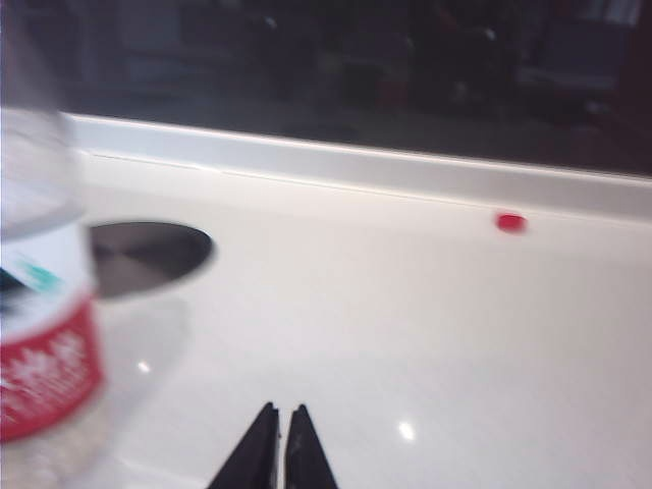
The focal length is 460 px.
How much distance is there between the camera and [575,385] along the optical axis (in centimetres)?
29.5

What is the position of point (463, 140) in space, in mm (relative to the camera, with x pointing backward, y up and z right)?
(-620, 137, 175)

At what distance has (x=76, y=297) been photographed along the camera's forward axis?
7.41 inches

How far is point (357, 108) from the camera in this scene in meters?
0.636

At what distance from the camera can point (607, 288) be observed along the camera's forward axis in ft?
1.378

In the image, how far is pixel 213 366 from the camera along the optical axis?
29.2 cm

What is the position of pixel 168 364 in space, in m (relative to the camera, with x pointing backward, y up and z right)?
(-0.291, -0.076, -0.102)

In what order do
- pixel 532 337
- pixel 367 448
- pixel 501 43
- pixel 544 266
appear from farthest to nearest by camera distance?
pixel 501 43 > pixel 544 266 > pixel 532 337 > pixel 367 448

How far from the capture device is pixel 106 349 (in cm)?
30.0

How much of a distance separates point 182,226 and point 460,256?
0.947 ft

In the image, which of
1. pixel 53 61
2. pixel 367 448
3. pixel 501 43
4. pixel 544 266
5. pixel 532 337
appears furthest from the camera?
pixel 53 61

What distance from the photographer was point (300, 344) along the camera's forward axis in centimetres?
31.7

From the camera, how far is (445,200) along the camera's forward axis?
629 millimetres

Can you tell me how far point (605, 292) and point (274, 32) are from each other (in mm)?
503

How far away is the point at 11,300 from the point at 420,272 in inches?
12.89

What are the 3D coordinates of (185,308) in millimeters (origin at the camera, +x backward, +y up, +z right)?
(-350, -49, -110)

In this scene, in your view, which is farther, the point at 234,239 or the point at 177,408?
the point at 234,239

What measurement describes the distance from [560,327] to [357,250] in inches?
7.59

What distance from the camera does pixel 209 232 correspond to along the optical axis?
48.1 cm

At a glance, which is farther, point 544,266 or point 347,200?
point 347,200

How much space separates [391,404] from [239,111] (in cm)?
52.6

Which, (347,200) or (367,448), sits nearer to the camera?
(367,448)

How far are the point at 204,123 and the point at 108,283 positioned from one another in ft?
1.277
